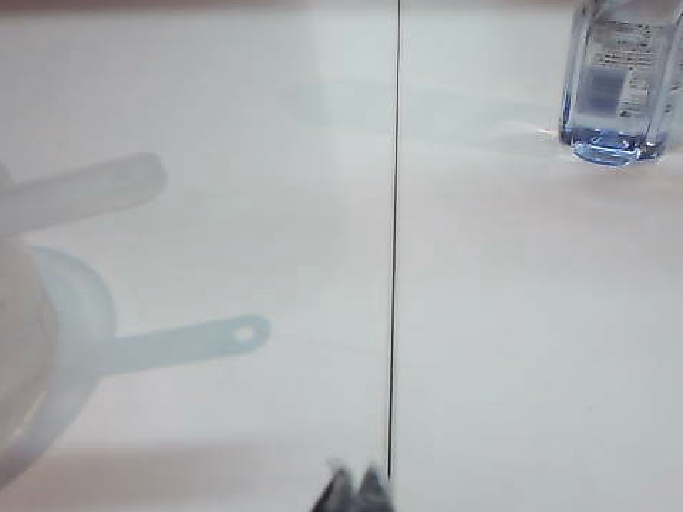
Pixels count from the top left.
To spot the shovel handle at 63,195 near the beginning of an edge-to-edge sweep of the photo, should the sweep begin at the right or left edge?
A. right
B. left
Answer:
B.
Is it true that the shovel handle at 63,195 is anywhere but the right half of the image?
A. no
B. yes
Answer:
B.
